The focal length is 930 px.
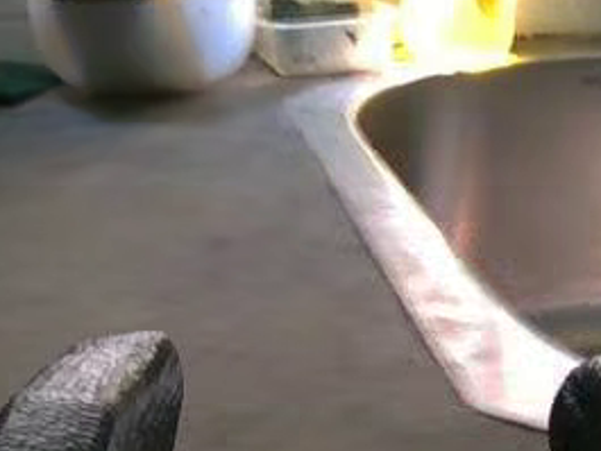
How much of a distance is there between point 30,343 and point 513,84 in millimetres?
442

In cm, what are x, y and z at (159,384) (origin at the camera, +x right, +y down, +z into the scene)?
(-1.4, 1.6, 9.3)

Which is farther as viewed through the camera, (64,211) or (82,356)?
(64,211)

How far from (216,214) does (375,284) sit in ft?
0.301

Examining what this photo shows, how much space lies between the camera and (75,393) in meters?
0.079

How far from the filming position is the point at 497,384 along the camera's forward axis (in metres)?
0.229

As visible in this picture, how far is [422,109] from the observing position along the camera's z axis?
59.1 centimetres

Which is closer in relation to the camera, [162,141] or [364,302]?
[364,302]

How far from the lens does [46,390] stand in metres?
0.079

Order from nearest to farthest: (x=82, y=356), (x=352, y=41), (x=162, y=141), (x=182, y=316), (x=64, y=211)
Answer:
(x=82, y=356)
(x=182, y=316)
(x=64, y=211)
(x=162, y=141)
(x=352, y=41)

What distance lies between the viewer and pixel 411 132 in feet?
1.896

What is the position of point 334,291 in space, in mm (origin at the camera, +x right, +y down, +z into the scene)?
(11, 21, 291)

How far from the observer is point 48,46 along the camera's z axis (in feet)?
1.813

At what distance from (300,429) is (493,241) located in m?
0.441

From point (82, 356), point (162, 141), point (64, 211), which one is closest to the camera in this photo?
point (82, 356)

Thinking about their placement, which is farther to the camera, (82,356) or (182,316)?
(182,316)

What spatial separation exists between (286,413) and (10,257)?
0.150m

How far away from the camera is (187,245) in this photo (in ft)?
1.089

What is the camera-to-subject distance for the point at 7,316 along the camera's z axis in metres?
0.283

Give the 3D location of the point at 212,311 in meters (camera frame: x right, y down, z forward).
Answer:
(-0.027, 0.027, 0.280)

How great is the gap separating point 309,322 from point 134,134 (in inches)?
9.50

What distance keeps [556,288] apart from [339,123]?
256 mm

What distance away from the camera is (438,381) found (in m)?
0.235
